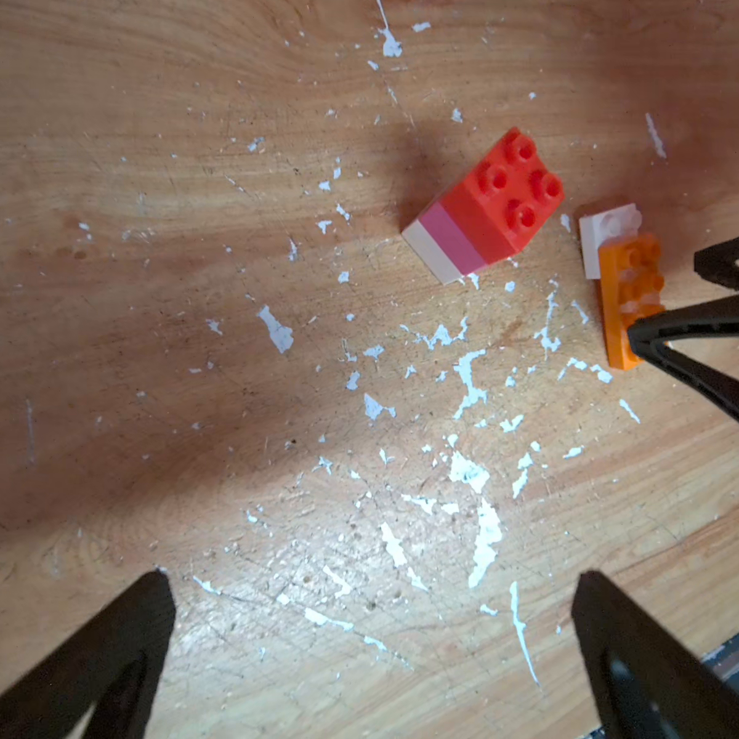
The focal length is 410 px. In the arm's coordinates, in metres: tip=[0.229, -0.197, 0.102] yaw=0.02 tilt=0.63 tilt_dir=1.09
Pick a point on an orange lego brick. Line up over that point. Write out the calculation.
Orange lego brick: pixel (629, 260)
Spot straight below the gripper: (304, 499)
Offset right in the image ≈ 0.165 m
Offset up in the image ≈ 0.106 m
Image right, in the arm's axes = (cos(yaw), sin(yaw)) = (cos(0.02), sin(0.02)) = (1.000, 0.020)
Image up, in the arm's axes = (-sin(yaw), cos(yaw)) = (-0.020, 1.000)
Move = offset right × image right + offset up × image up = 0.165 × (1.000, 0.020) + 0.106 × (-0.020, 1.000) = (0.163, 0.109) m
New position = tip + move = (0.229, -0.197) + (0.163, 0.109) = (0.392, -0.088) m
Length of the move = √(0.163² + 0.109²) = 0.196 m
Lined up before moving (within 0.02 m)? 0.196 ≥ 0.02, so no
